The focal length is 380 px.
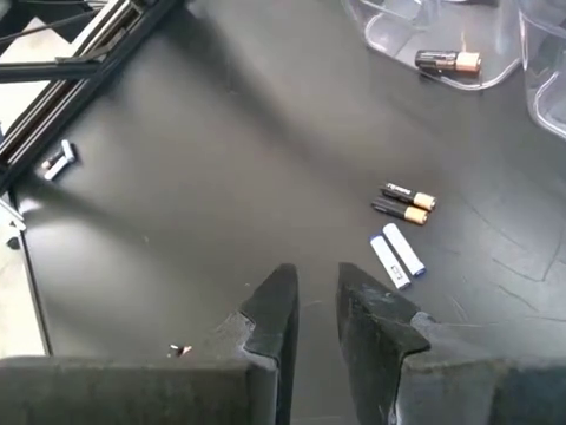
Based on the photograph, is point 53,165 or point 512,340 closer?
point 512,340

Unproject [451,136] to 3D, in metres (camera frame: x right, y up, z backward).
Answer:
(0.134, 0.061, -0.307)

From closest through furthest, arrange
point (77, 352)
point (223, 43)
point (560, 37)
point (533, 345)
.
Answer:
point (560, 37)
point (533, 345)
point (77, 352)
point (223, 43)

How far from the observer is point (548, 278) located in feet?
0.801

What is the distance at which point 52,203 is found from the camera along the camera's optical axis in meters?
0.539

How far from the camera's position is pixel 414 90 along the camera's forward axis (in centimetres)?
33.7

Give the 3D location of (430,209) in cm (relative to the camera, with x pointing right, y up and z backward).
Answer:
(11.1, 0.2, -28.9)

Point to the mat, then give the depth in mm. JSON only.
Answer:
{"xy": [316, 309], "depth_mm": 306}

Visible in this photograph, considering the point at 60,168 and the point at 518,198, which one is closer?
the point at 518,198

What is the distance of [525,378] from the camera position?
35 mm

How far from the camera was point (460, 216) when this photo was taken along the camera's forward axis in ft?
0.924

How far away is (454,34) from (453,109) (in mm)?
76

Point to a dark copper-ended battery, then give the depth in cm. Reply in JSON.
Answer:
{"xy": [449, 61], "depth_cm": 31.2}

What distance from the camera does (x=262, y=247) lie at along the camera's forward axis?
0.350 m

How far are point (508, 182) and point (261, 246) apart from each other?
0.204 metres

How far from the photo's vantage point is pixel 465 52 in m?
0.309

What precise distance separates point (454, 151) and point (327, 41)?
0.189 metres

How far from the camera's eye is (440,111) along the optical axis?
12.53 inches

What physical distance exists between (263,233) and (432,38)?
232 mm
